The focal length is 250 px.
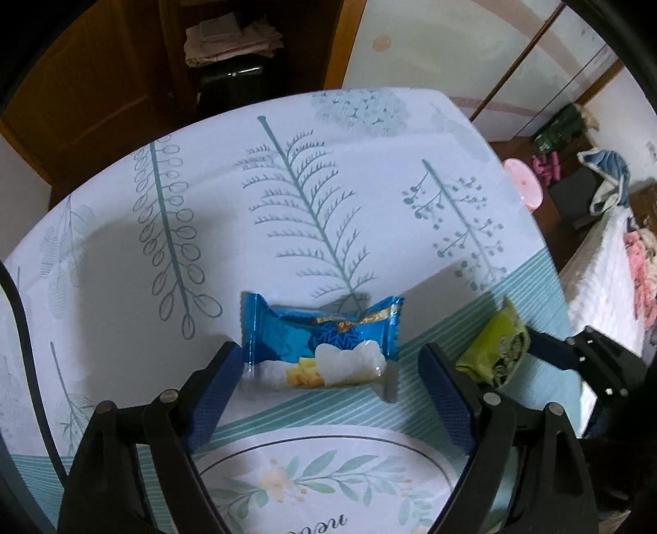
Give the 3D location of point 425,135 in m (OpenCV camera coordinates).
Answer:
(0.082, -0.118, 0.173)

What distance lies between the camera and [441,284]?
0.14 meters

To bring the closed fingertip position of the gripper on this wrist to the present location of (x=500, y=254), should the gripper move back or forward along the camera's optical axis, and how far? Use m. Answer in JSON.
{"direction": "forward", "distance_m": 0.028}

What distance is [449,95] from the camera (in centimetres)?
65.7

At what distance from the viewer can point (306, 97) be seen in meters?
0.16

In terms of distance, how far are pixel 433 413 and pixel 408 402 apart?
0.02 meters

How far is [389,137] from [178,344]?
0.20 m

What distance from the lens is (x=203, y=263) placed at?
12.4 cm

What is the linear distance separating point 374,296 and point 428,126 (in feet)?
0.53

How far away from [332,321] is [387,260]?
0.06m

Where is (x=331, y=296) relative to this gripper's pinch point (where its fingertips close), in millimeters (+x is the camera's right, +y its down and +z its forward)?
(3, -25, 1)

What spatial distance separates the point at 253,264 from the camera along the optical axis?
0.421ft

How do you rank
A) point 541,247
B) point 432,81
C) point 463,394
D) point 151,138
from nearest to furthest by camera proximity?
point 463,394 < point 541,247 < point 432,81 < point 151,138

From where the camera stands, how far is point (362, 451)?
114 millimetres

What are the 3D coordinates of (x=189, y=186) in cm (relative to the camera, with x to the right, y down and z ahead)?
(-8.5, -5.7, 13.2)

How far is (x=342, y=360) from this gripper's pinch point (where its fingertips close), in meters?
0.03

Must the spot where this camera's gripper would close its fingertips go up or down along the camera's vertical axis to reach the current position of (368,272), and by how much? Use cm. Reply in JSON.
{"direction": "up", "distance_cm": 3.8}

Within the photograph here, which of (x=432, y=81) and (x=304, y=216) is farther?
(x=432, y=81)

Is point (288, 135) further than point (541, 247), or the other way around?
point (541, 247)

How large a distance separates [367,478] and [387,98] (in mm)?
285

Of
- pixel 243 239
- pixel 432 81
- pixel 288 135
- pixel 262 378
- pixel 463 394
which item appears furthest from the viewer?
pixel 432 81

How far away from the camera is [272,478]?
103 millimetres

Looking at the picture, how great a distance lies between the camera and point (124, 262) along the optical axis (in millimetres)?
116

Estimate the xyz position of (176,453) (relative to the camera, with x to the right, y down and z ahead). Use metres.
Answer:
(-0.040, 0.047, 0.046)

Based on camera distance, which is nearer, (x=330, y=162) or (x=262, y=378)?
(x=262, y=378)

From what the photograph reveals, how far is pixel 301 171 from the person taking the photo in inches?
5.73

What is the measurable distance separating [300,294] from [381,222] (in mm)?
64
